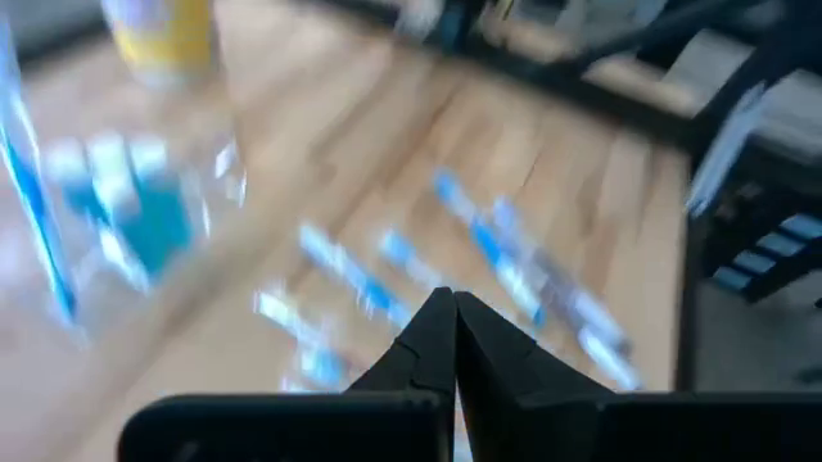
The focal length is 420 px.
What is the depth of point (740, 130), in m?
0.479
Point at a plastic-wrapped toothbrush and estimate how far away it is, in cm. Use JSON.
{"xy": [511, 277], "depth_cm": 38.7}
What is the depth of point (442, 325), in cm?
8.4
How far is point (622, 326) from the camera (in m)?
0.382
